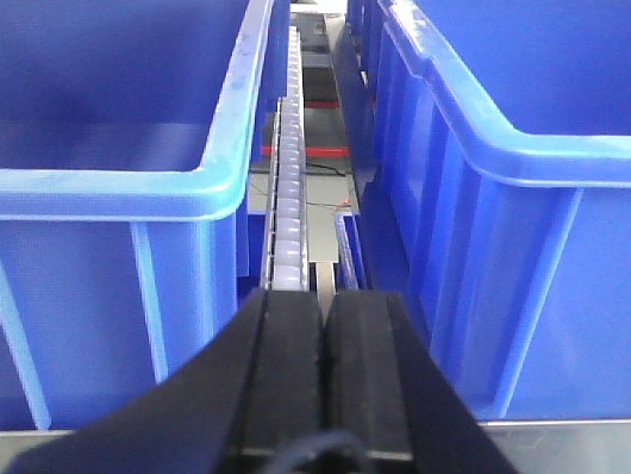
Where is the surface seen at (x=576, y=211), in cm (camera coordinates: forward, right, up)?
(24.6, 10.8, 1.1)

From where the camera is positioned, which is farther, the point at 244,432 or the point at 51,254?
the point at 51,254

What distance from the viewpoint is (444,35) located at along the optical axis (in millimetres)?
557

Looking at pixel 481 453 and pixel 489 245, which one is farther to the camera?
pixel 489 245

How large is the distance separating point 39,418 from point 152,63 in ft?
1.39

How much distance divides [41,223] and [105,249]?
0.03 m

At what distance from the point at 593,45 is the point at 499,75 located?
0.09m

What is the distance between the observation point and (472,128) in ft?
0.78

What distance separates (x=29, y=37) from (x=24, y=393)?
443 mm

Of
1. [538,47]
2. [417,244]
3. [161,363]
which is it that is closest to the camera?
[161,363]

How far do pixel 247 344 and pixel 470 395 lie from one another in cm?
25.5

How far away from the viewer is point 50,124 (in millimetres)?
651

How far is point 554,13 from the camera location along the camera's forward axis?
549 millimetres

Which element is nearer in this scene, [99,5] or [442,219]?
[442,219]

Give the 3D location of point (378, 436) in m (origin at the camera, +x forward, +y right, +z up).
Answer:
(0.076, 0.008, -0.025)

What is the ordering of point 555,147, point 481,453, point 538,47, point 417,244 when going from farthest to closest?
point 538,47, point 417,244, point 555,147, point 481,453

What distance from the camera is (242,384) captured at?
8.2 centimetres

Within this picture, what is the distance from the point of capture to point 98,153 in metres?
0.60

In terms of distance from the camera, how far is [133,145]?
2.042 feet

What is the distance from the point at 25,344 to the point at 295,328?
0.748 ft

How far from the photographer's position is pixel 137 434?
0.07 m

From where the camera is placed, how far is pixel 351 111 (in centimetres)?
66.0

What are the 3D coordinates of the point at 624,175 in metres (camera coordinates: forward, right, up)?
(0.229, 0.120, 0.024)
